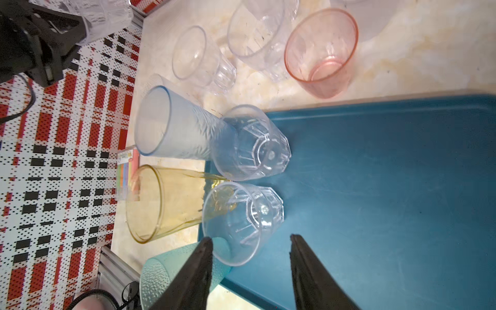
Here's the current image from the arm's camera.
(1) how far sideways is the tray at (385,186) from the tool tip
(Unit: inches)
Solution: It's 6.1 inches right.
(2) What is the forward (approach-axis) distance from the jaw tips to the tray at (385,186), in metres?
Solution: Approx. 0.102 metres.
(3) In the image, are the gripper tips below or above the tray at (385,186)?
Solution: The gripper tips appear below the tray at (385,186) in the image.
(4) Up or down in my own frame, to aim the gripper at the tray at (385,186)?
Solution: The gripper should go down.
